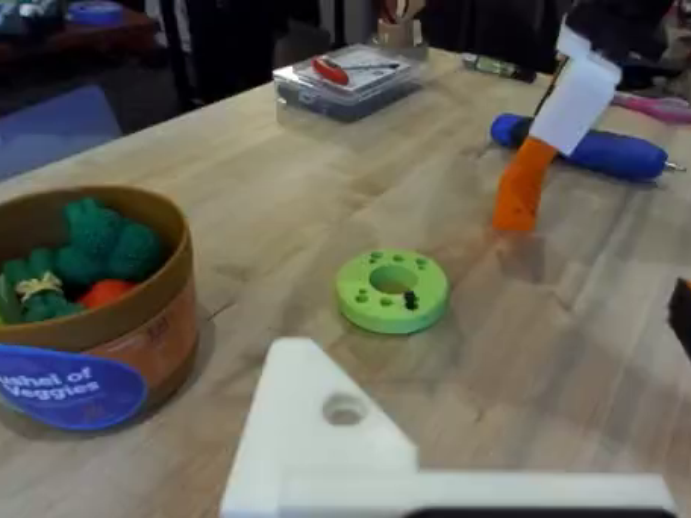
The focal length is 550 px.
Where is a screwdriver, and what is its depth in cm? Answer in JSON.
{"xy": [620, 156], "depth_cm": 62.5}
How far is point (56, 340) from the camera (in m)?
0.268
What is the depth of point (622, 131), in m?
0.762
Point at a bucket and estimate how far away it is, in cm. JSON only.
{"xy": [125, 341], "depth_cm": 29.2}
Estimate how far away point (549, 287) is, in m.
0.472
